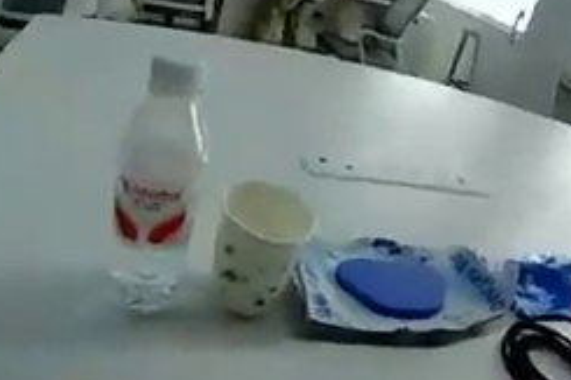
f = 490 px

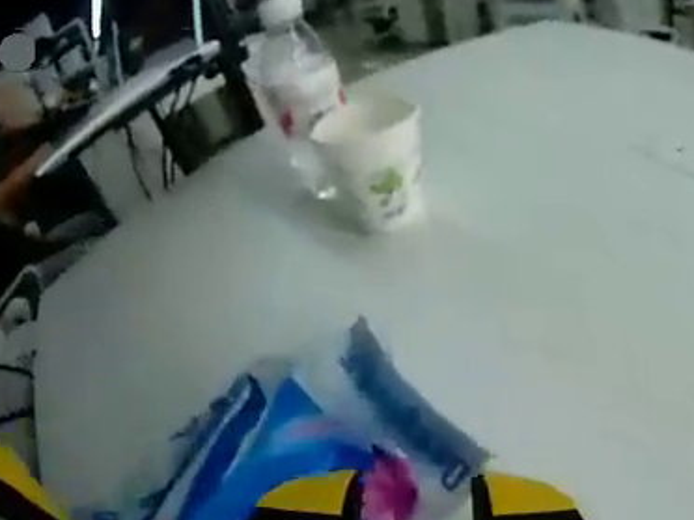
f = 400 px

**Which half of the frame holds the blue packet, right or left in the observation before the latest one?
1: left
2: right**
2

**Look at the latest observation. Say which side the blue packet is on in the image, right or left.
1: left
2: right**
1

